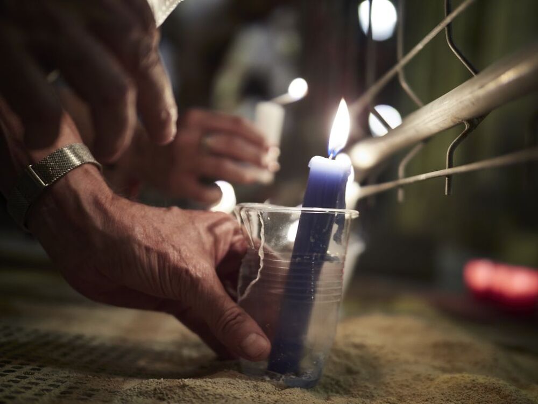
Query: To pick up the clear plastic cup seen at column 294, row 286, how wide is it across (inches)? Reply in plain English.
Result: The clear plastic cup seen at column 294, row 286: about 2.2 inches.
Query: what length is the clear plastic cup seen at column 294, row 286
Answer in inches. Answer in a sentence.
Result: I make the clear plastic cup seen at column 294, row 286 about 3.9 inches.
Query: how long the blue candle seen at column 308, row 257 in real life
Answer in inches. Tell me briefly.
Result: Roughly 5.9 inches.
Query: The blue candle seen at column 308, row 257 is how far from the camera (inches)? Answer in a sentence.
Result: It's 14.4 inches away.
